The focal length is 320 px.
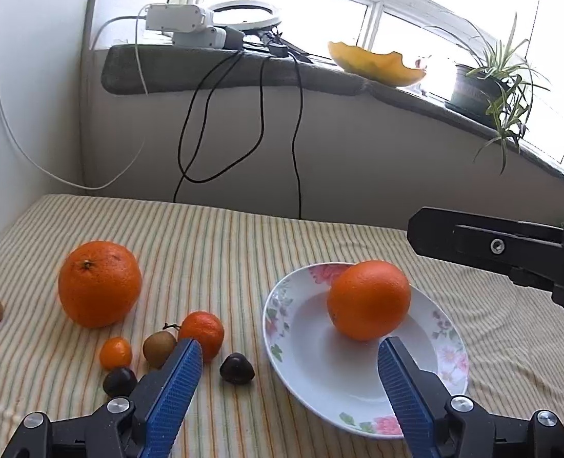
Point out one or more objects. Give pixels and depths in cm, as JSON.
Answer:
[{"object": "white flowered plate", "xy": [326, 380], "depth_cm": 21.4}, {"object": "yellow bowl", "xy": [374, 63], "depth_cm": 45.9}, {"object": "large orange", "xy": [369, 300], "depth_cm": 22.7}, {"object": "potted plant", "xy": [496, 89], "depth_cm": 45.5}, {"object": "mandarin", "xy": [202, 326], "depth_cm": 20.8}, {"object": "tiny orange fruit", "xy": [115, 352], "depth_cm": 18.5}]

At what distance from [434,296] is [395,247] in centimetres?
9.4

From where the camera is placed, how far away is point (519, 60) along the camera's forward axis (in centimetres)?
110.8

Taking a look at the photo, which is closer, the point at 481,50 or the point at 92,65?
the point at 92,65

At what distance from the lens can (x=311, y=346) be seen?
23.9cm

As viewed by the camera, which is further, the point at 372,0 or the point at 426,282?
the point at 372,0

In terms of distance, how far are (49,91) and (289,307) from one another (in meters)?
0.43

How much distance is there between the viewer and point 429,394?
7.4 cm

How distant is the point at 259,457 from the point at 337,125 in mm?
475

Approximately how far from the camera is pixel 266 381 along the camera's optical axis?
210 millimetres

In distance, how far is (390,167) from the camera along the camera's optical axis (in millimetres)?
549

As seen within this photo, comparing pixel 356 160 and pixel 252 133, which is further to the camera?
pixel 356 160

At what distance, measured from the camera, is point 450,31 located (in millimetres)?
1035

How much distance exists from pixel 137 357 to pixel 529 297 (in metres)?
0.53

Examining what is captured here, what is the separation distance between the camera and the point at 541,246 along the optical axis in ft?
0.22

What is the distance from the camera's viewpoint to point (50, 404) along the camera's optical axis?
0.484 feet

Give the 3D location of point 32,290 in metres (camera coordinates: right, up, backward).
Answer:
(-0.236, -0.050, -0.224)

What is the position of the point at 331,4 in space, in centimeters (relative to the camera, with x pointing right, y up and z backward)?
(18.8, 90.4, -101.3)
